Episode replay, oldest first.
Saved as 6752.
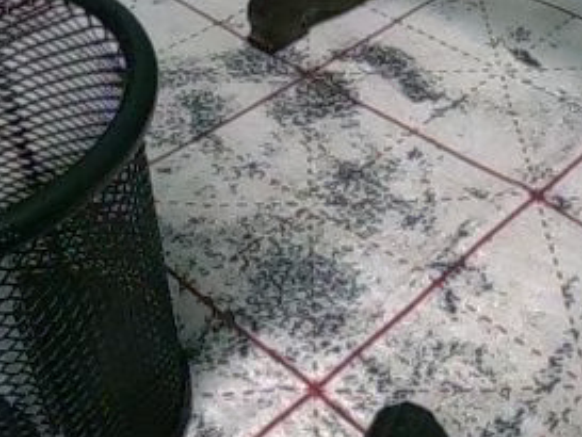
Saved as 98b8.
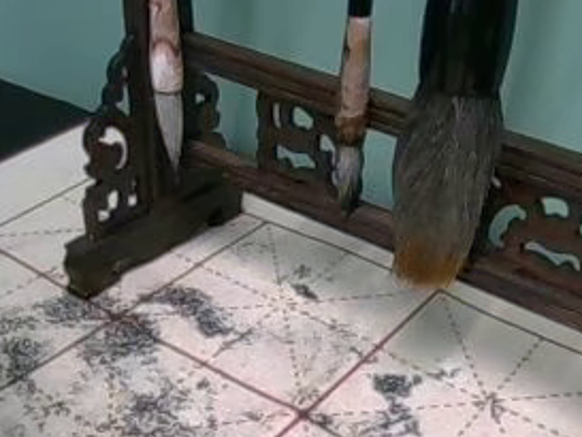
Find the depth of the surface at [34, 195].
17 inches
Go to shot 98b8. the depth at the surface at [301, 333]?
13 inches
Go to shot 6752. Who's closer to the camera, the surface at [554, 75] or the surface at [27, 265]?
the surface at [27, 265]
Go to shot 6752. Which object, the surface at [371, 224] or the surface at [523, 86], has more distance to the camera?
the surface at [523, 86]
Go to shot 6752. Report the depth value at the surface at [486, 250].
10 inches
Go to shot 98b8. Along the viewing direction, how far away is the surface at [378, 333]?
13 inches
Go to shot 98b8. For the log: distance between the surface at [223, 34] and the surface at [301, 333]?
7 inches
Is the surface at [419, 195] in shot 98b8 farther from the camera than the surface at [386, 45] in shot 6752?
no
